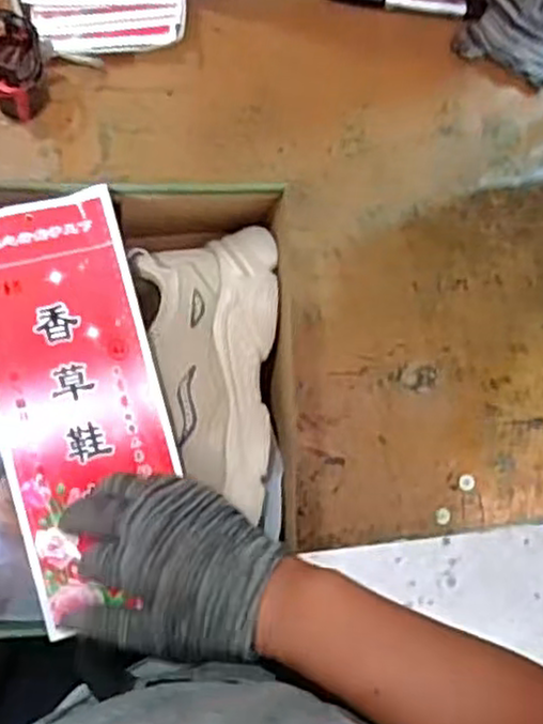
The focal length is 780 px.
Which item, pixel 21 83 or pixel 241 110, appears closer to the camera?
pixel 21 83

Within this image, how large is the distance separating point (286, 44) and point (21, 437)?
0.436 metres

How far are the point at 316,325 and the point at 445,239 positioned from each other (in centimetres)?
14.4

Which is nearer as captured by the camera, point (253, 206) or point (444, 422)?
point (253, 206)

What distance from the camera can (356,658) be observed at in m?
0.413

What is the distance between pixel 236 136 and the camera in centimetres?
71.7

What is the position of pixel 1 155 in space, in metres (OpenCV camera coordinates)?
(-0.233, -0.177, 0.667)

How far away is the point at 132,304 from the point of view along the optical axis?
55.7cm

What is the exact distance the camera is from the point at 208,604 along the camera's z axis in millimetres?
433

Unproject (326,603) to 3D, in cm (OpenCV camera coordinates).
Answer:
(3.0, 13.5, 43.1)

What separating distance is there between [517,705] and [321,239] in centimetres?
44.2

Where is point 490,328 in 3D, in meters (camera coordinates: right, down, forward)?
(0.201, -0.029, 0.749)

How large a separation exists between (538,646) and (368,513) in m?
1.048

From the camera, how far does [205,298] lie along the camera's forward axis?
0.590 meters

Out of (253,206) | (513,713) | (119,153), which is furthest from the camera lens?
(119,153)

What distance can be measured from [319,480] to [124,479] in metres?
0.263

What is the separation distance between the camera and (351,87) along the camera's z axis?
745 mm

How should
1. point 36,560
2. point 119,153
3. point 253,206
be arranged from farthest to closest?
point 119,153 → point 253,206 → point 36,560

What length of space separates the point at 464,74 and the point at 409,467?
0.366 metres

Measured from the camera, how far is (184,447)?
0.569 m

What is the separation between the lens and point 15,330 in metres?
0.532

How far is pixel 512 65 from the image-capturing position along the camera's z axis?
0.752 metres

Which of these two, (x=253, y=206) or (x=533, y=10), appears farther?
(x=533, y=10)
